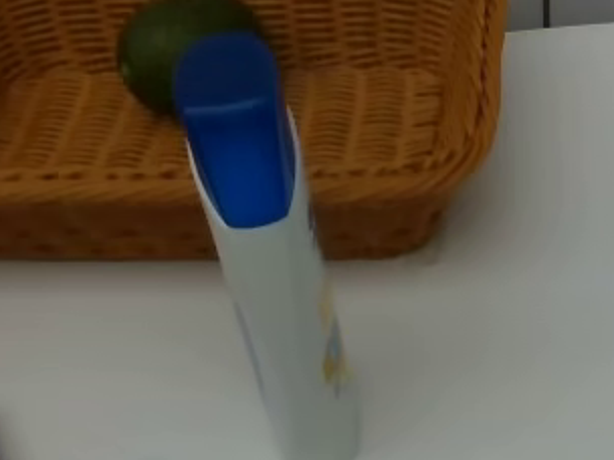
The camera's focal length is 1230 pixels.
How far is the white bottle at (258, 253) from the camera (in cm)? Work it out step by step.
True size ≈ 3.1 cm
Edges: (220, 263), (316, 240)
Size in the image = √((316 − 220)² + (263 − 240)²) = 99 px
Depth = focal length × true size / size in the image = 1230 × 3.1 / 99 = 38.5 cm
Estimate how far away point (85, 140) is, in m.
0.618
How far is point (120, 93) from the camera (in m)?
0.643
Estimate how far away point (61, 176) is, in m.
0.499
